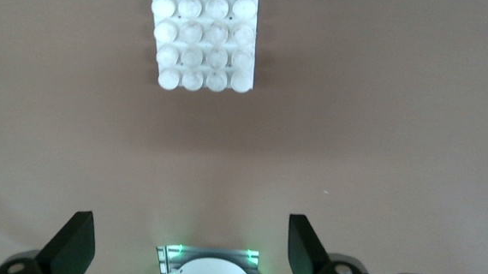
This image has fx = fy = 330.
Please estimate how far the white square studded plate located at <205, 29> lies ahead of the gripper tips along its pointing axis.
Around 25.5 cm to go.
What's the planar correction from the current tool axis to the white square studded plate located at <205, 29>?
It's 0.1 cm to the right and 11.6 cm up in the gripper's frame.
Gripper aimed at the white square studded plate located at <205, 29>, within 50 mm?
no
